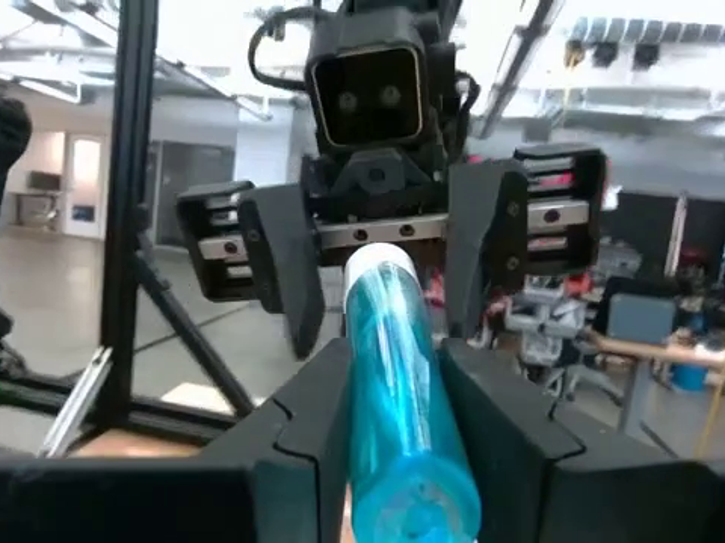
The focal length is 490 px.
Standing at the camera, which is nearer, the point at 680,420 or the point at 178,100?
the point at 680,420

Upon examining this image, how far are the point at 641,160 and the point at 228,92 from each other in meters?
3.939

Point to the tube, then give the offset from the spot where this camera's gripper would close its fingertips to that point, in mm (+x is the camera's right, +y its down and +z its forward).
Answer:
(394, 376), offset (-1, 1, -14)

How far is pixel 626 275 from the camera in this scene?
2013mm

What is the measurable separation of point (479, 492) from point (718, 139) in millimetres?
5449

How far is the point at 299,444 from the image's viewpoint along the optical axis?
2.38 inches

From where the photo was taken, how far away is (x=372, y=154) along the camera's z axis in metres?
0.219

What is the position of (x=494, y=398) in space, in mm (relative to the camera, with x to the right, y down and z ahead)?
(20, 20, 75)

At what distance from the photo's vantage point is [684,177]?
173.59 inches

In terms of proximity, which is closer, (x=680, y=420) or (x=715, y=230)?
(x=680, y=420)

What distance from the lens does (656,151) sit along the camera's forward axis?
4.419 meters

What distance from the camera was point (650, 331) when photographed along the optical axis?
6.515 feet

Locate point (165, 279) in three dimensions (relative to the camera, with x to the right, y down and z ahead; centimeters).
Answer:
(-24.8, 1.1, 60.3)

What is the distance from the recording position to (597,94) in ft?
13.995

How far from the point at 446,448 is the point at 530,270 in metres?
0.156

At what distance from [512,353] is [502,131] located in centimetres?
280.0

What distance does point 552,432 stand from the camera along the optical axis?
6.5 centimetres

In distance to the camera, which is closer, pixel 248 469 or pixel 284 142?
pixel 248 469
